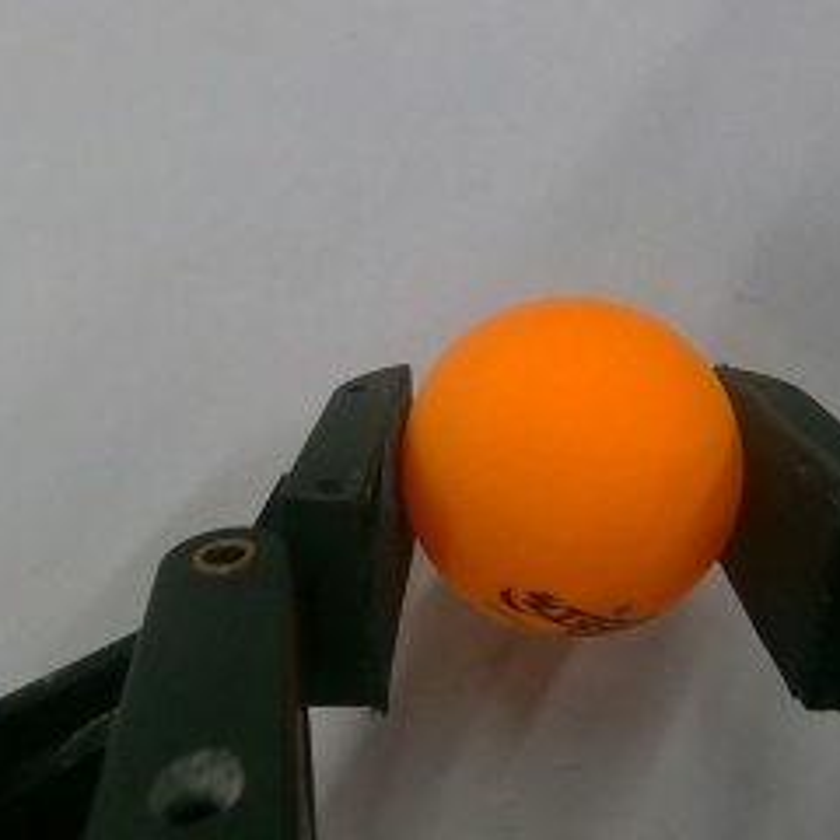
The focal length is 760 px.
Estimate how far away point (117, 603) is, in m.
0.114
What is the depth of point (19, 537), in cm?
11.8
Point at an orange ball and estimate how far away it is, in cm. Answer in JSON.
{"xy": [572, 467], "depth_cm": 6.7}
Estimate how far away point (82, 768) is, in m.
0.063
